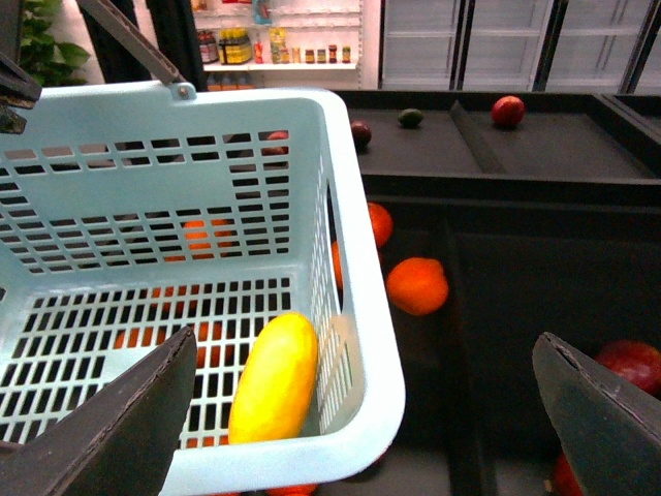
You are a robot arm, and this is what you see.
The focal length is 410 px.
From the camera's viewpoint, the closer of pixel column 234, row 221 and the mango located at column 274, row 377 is the mango located at column 274, row 377.
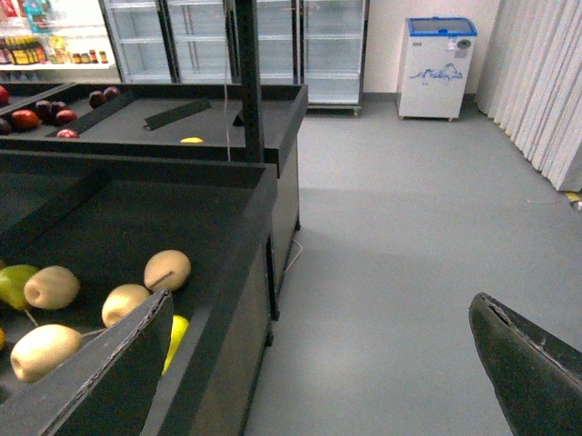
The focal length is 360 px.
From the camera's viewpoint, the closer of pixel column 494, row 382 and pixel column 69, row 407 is pixel column 69, row 407.
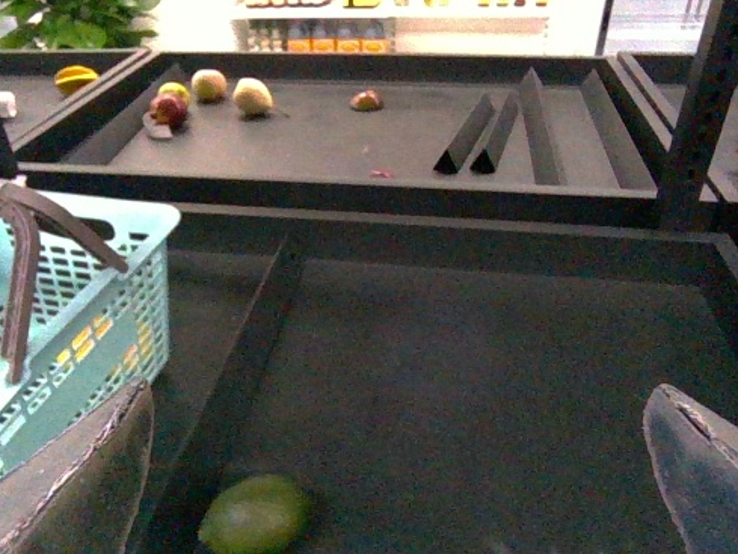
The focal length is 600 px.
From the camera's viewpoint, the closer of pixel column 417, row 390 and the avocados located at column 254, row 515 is the avocados located at column 254, row 515.
